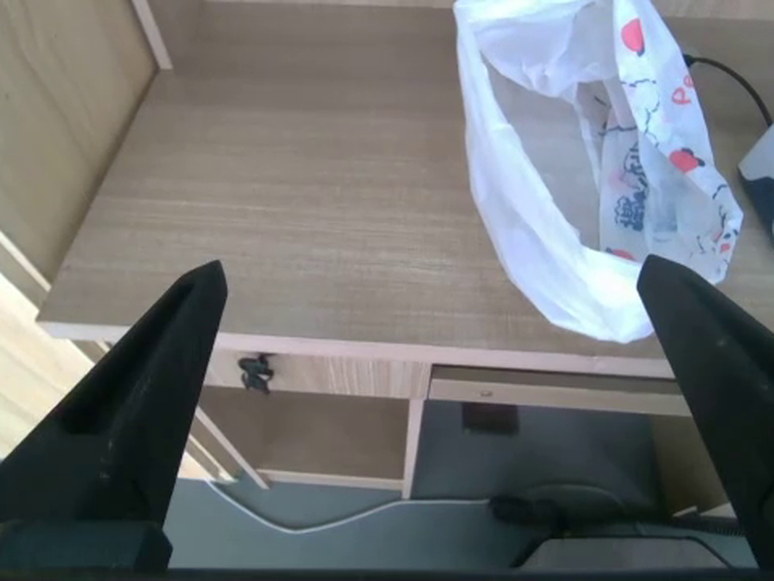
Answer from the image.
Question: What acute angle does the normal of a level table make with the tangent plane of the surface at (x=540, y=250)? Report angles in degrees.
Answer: About 5°.

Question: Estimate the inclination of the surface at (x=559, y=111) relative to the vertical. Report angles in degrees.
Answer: About 86°.

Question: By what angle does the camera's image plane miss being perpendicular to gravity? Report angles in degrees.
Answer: About 34°.

